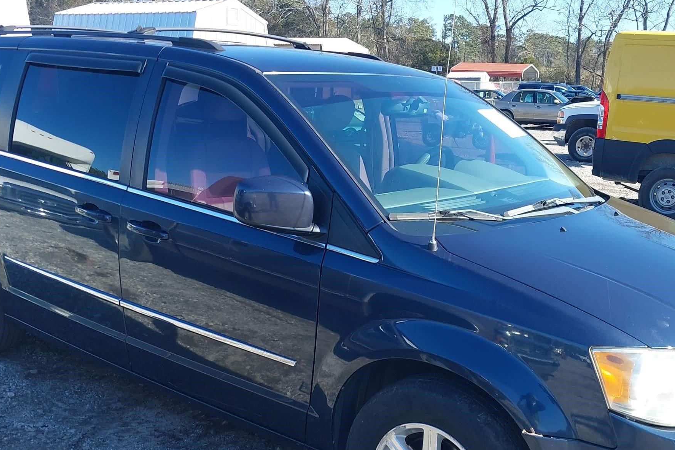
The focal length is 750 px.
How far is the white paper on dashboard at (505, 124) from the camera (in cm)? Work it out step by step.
Edges: (477, 110), (526, 134)
Actual size ≈ 29.8 cm
Apparent size = √((526 − 477)² + (134 − 110)²) = 55 px
Depth = focal length × actual size ÷ apparent size = 750 × 29.8 ÷ 55 = 406.4 cm
